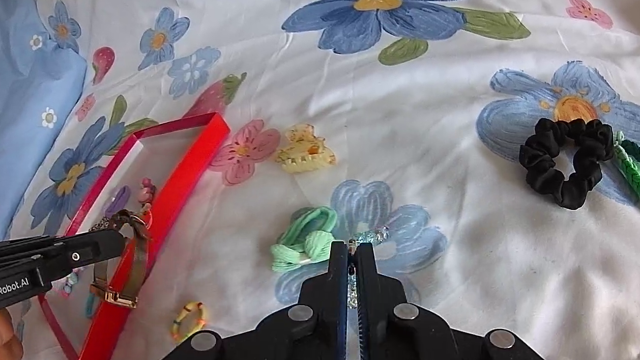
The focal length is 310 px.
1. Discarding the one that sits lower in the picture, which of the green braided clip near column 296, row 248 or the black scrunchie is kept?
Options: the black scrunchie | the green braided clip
the black scrunchie
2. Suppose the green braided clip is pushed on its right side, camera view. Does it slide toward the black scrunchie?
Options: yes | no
no
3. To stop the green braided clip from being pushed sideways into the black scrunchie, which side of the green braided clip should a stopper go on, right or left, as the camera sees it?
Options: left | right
right
